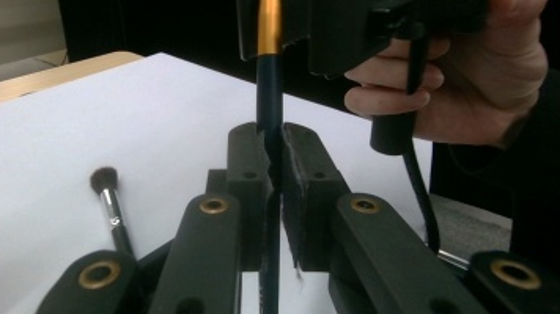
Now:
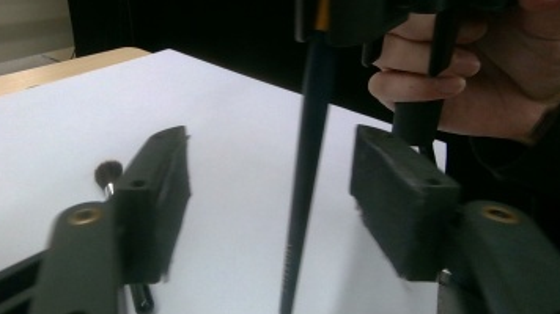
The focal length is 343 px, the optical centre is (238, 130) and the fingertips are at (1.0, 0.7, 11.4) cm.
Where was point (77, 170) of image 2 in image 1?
[73, 177]
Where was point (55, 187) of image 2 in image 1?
[52, 194]
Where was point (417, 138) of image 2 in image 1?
[393, 148]
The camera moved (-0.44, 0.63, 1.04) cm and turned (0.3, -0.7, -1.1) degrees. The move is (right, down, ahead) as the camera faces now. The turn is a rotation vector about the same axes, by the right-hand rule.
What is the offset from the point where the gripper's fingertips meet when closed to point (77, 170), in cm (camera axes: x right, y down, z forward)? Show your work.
Same point in image 1: (73, 177)
Lens distortion: small
Without the rotation = (73, 177) rotated by (-0.3, 0.7, 1.1) degrees = (77, 175)
Parallax in y = 175 - 170 = 5 px, too small to triangulate
Depth ≈ 31.7 cm
Right of the camera = (x - centre x) * depth / focal length = (77 - 238) * 31.7 / 343 = -14.9 cm
Down from the camera = (y - centre y) * depth / focal length = (170 - 130) * 31.7 / 343 = 3.7 cm
Offset = (right, down, depth) - fingertips = (-14.9, 3.7, 31.7) - (1.0, 0.7, 11.4) = (-15.9, 3.0, 20.3) cm
Would closing now pinch that exact spot? no
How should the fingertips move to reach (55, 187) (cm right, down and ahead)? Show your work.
Same point in image 1: (52, 194)
Lens distortion: small
Without the rotation = (52, 194) rotated by (-0.3, 0.7, 1.1) degrees = (56, 192)
Parallax in y = 192 - 187 = 5 px, too small to triangulate
Depth ≈ 29.3 cm
Right of the camera = (x - centre x) * depth / focal length = (55 - 238) * 29.3 / 343 = -15.6 cm
Down from the camera = (y - centre y) * depth / focal length = (187 - 130) * 29.3 / 343 = 4.9 cm
Offset = (right, down, depth) - fingertips = (-15.6, 4.9, 29.3) - (1.0, 0.7, 11.4) = (-16.6, 4.2, 17.9) cm
Would closing now pinch that exact spot? no
